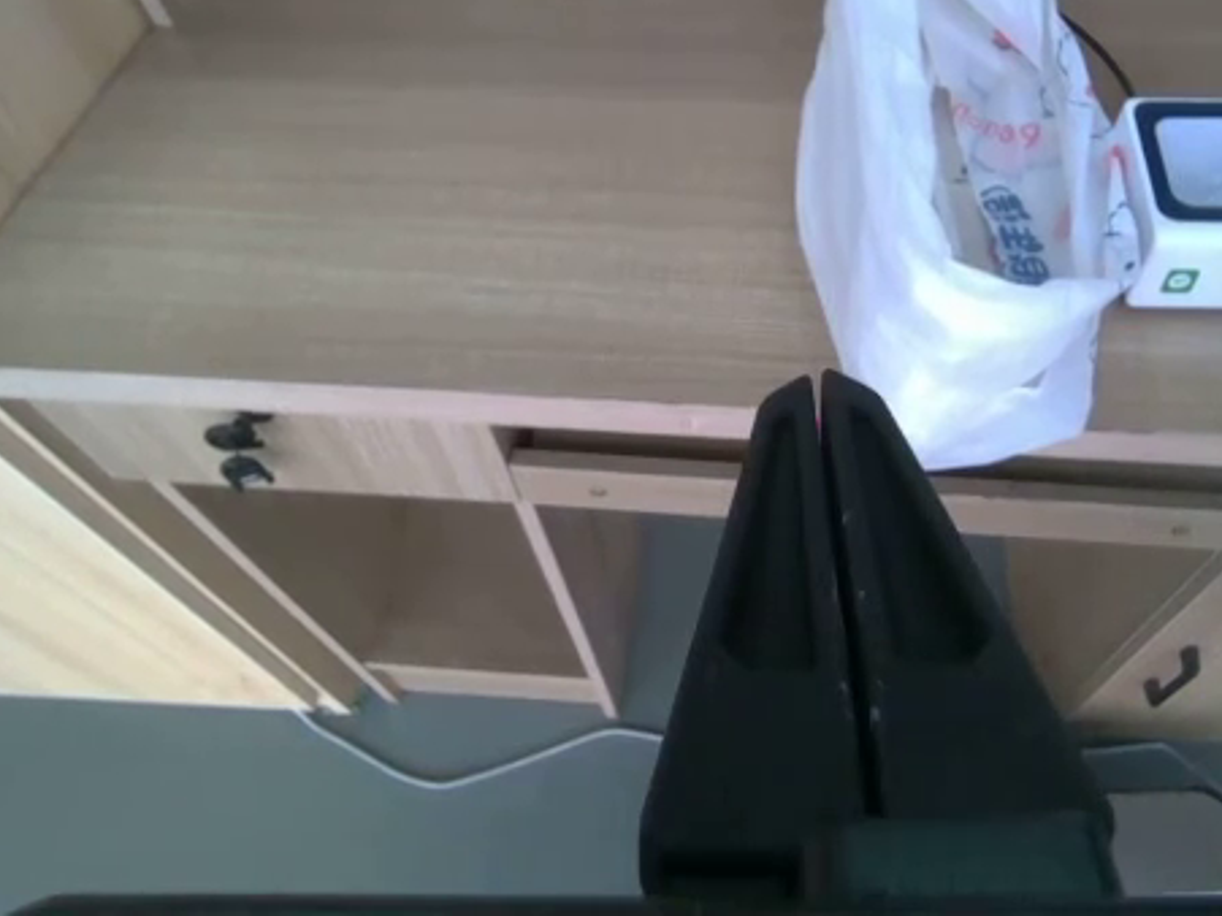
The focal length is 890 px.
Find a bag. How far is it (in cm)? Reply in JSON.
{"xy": [960, 337], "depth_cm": 37.9}
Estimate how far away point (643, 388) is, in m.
0.48
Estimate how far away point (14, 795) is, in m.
1.05
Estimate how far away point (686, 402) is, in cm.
48.0
